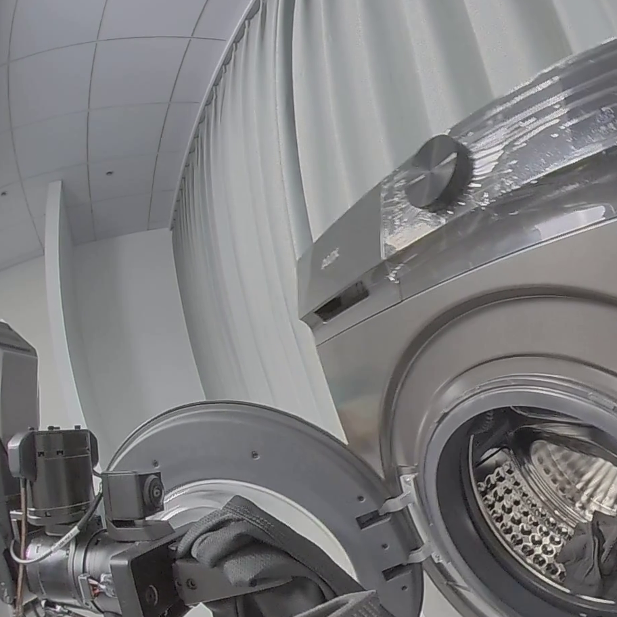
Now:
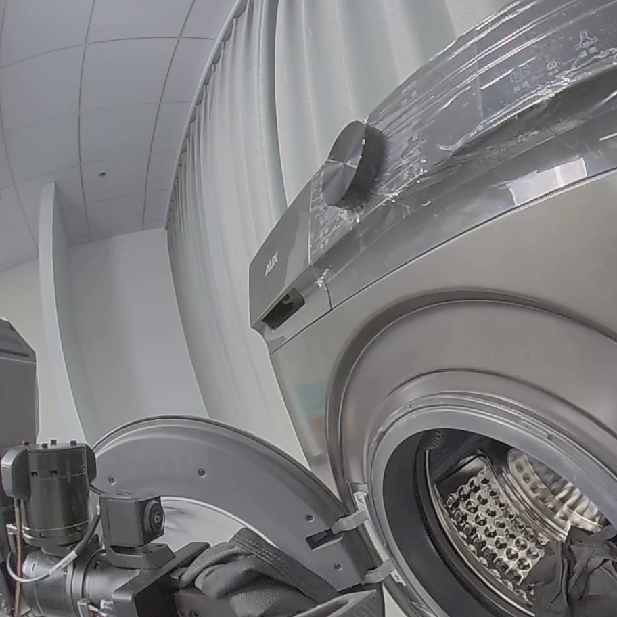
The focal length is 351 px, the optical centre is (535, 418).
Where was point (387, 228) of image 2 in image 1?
[472, 231]
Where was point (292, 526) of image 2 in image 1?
[342, 507]
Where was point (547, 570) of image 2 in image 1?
[578, 549]
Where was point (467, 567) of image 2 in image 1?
[503, 547]
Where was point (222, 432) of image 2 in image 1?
[275, 416]
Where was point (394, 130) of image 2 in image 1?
[481, 147]
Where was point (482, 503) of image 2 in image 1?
[507, 493]
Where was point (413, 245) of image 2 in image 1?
[497, 246]
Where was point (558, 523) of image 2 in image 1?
[577, 512]
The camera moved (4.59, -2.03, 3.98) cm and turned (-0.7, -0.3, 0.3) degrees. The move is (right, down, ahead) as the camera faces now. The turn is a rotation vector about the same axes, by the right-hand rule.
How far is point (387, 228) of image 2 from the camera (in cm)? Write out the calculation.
Match in image 1: (472, 231)
Lens distortion: too large to triangulate
Depth ≈ 19.1 cm
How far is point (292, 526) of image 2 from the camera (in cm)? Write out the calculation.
Match in image 1: (342, 507)
Lens distortion: too large to triangulate
Depth ≈ 32.3 cm
